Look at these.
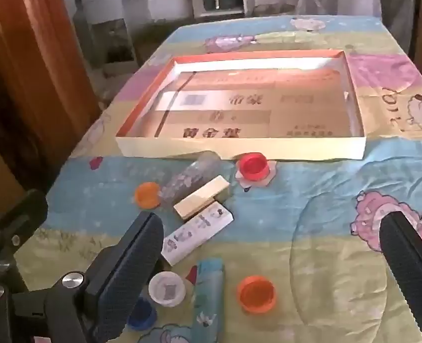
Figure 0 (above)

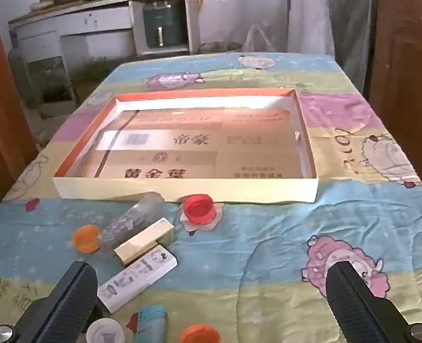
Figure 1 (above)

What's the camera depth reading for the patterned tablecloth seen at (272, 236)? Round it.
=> About 30 cm.
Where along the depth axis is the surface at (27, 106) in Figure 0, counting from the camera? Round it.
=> About 36 cm.
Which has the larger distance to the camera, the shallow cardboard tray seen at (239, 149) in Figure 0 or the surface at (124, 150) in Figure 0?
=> The surface at (124, 150) in Figure 0.
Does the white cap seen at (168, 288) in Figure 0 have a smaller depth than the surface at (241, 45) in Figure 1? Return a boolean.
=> True
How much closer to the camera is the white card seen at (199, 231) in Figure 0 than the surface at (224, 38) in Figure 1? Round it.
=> 188 cm.
